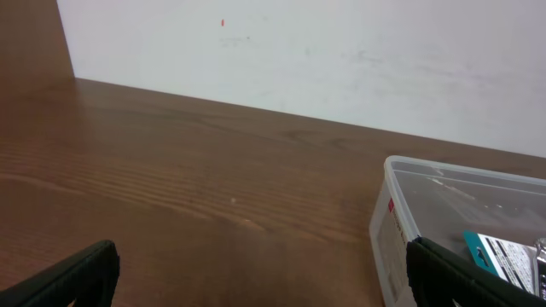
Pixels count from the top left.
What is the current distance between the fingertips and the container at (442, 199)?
About 300 millimetres.
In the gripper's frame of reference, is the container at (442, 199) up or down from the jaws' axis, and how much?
117 millimetres down.
